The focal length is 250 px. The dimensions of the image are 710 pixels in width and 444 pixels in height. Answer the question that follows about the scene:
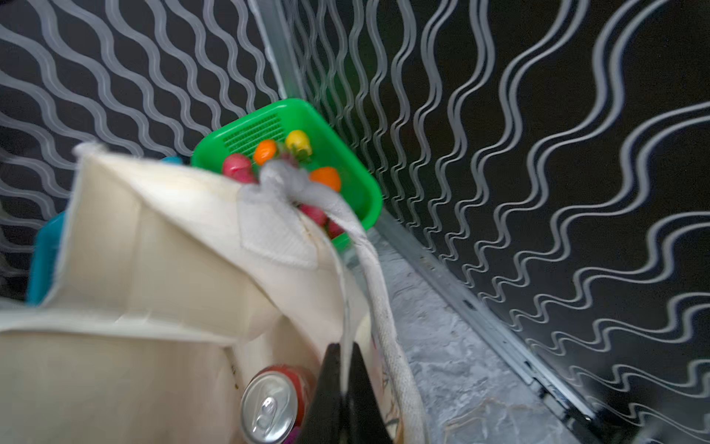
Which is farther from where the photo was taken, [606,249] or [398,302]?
[398,302]

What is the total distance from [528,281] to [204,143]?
0.596m

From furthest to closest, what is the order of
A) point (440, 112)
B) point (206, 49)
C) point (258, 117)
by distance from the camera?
point (258, 117), point (206, 49), point (440, 112)

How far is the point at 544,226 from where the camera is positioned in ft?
0.738

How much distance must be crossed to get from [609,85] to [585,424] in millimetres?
377

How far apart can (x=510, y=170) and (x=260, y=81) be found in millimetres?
509

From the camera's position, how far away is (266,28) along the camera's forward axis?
0.475m

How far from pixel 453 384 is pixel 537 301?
0.145 metres

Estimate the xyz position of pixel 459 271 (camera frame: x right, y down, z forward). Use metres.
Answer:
(0.195, 0.087, 0.411)

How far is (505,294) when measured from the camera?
0.335m

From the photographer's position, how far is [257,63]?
0.509 m

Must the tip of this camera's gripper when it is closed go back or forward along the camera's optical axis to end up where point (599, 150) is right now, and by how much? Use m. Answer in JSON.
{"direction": "forward", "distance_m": 0.066}

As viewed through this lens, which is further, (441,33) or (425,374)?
(425,374)

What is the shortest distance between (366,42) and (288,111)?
0.306 metres

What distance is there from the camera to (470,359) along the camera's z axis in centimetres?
33.9

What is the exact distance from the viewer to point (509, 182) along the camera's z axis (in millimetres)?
232

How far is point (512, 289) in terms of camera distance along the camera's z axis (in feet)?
1.035

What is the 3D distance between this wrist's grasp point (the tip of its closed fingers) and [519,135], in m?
0.209

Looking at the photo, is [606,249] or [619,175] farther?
[606,249]

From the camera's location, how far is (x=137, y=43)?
0.392m

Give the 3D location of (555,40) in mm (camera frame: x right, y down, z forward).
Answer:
(130, -99, 150)

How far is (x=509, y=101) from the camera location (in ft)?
0.629

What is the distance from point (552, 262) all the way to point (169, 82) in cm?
61.5

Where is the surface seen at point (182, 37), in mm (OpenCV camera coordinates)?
(-270, -282, 419)

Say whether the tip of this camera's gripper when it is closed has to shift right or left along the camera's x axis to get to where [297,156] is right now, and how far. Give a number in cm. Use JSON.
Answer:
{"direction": "left", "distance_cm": 9.9}

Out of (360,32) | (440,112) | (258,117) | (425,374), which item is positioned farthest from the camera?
(258,117)

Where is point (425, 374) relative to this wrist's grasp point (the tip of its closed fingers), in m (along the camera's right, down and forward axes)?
(0.115, 0.153, 0.242)
